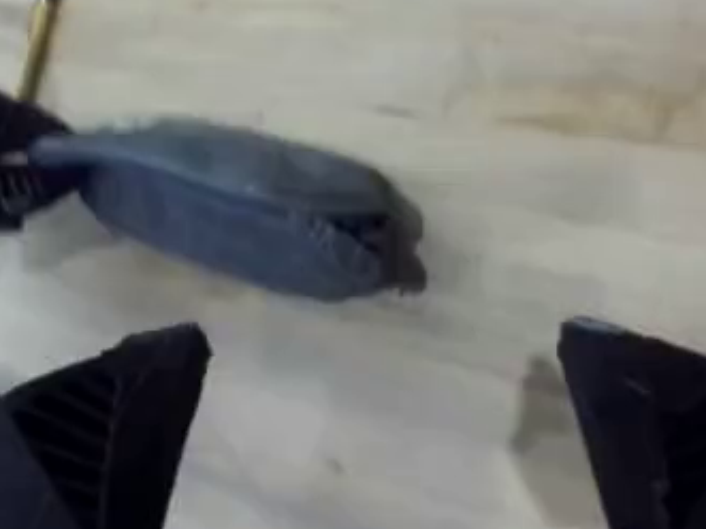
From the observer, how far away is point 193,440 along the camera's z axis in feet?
1.605

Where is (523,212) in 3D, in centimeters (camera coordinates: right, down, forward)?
(9.2, -2.8, 41.7)

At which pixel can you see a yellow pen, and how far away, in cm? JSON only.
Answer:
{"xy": [45, 30], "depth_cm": 60.3}

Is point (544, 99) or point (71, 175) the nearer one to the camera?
point (544, 99)

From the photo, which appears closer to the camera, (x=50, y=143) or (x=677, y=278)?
(x=677, y=278)

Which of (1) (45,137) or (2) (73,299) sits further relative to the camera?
(2) (73,299)

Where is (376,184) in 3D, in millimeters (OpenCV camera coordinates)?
(13, -43, 423)

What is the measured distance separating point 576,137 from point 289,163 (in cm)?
15.3

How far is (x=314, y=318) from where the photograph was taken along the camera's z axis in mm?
463

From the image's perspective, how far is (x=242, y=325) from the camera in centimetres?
48.6

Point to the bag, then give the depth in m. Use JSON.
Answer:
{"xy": [246, 201], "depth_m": 0.393}

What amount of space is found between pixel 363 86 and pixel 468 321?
158 millimetres

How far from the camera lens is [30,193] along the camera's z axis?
470 millimetres

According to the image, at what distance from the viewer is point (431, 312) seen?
43.1cm

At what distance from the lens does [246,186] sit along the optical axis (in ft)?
1.295

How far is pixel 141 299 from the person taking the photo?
0.525 metres

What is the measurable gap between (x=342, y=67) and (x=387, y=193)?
0.099 meters

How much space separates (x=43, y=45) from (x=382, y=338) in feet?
1.192

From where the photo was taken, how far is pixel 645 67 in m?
0.400
